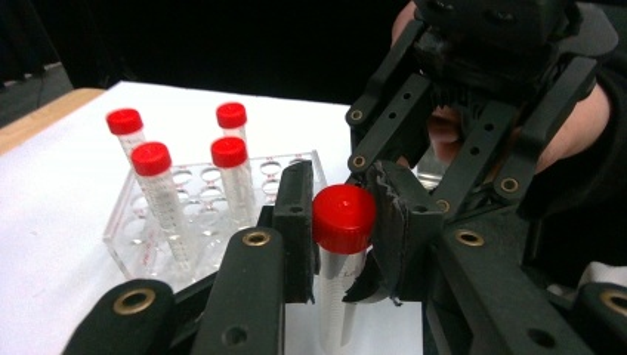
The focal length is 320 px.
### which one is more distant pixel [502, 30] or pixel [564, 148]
pixel [564, 148]

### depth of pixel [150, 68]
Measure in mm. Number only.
1249

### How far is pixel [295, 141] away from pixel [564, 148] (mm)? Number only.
302

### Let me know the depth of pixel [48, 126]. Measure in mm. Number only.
476

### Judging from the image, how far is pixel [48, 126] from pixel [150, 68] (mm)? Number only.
882

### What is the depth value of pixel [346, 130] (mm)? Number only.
433

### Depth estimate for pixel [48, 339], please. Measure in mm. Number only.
227

